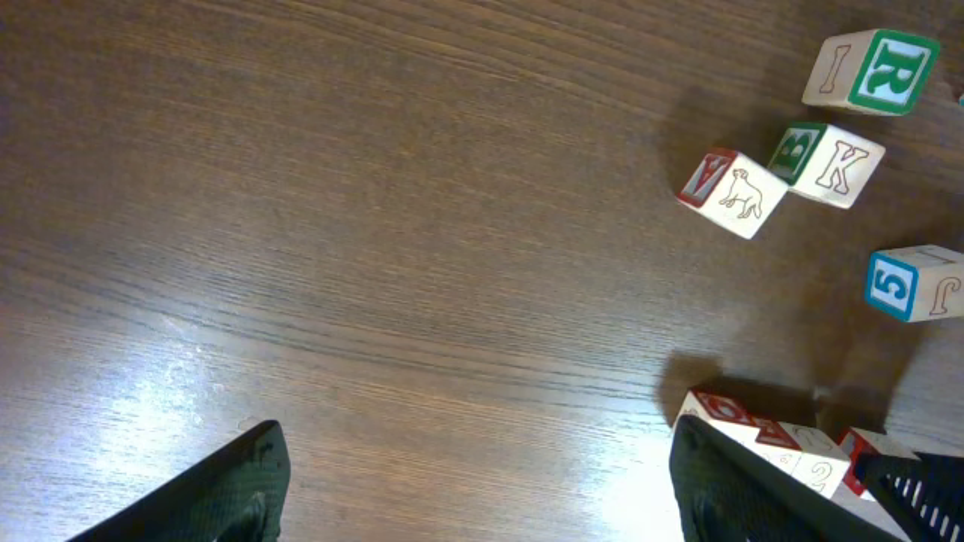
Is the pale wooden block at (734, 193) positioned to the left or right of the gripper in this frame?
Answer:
right
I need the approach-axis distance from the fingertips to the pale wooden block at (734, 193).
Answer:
roughly 14.3 cm
